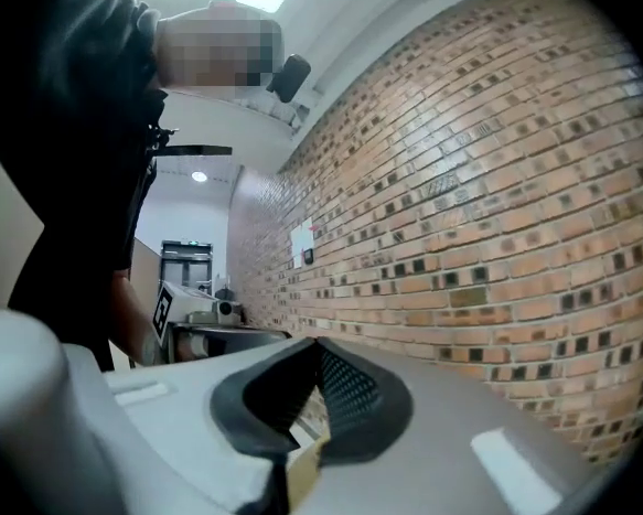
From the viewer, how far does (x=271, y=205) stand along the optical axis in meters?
1.728

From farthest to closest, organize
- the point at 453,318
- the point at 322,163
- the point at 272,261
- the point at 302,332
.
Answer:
the point at 272,261 → the point at 302,332 → the point at 322,163 → the point at 453,318

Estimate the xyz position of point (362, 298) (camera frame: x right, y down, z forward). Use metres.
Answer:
(0.185, 0.185, 0.734)

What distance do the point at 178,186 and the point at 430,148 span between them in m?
6.180

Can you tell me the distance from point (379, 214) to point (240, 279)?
2.909m

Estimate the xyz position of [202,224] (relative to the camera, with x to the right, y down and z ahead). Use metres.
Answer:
(-3.594, -1.002, 4.324)

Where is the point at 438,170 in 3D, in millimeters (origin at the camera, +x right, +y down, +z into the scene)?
(409, -302, 475)

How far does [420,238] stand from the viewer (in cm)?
53.7

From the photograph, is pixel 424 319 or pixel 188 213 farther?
pixel 188 213

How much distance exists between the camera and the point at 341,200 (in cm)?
87.1

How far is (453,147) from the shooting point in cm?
42.1

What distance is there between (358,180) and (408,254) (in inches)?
17.37

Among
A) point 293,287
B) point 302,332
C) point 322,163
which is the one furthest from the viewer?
point 293,287

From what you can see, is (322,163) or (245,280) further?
(245,280)

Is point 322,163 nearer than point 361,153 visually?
No

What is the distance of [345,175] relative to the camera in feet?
2.778

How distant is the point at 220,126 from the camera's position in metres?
1.105

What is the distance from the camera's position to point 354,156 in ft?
2.604

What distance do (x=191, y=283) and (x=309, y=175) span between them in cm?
521.2

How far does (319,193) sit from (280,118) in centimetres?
110.0

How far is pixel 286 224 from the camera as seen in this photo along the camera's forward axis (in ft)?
4.618

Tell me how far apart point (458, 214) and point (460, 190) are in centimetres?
8.1

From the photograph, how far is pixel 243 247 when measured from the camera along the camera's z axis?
9.283ft
